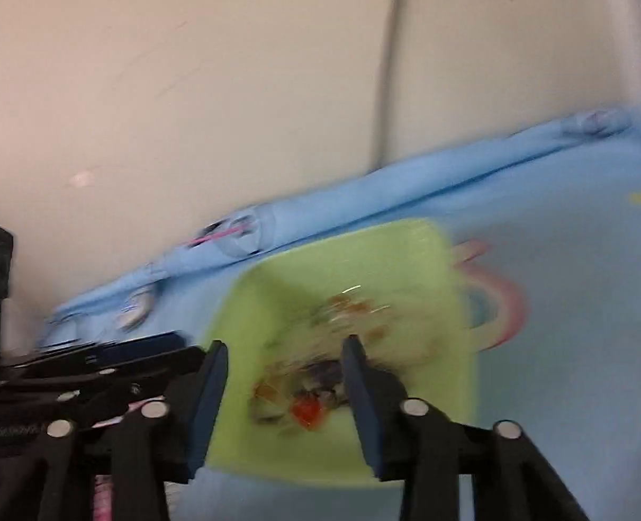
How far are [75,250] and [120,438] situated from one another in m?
0.553

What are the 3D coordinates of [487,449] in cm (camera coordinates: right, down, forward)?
(4.5, 4.8, 6.6)

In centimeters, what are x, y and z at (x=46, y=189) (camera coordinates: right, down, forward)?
(-43.7, -12.0, 37.8)

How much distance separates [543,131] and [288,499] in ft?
1.269

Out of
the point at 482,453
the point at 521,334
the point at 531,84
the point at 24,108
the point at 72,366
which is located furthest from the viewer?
the point at 24,108

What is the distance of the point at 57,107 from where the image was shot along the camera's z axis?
0.295 metres

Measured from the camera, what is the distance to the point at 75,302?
517 millimetres

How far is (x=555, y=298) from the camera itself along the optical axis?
0.173 meters

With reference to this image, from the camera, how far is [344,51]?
0.872 feet

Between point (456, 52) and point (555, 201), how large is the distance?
6.61 inches

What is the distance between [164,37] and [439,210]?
0.333 meters

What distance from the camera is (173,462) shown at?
0.059 metres

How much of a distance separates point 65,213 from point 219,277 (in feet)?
0.996

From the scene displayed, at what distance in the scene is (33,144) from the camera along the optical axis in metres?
0.326

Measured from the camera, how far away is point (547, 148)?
0.254m

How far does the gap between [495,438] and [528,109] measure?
0.346 metres

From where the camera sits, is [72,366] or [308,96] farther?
[308,96]

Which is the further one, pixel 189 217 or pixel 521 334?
pixel 189 217

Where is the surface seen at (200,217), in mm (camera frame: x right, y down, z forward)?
(-154, -56, 401)

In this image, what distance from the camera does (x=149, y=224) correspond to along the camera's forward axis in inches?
16.18

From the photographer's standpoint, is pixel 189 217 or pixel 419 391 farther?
pixel 189 217

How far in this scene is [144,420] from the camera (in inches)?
2.60

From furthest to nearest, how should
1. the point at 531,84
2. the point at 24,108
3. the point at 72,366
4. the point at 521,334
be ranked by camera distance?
the point at 24,108 → the point at 531,84 → the point at 521,334 → the point at 72,366
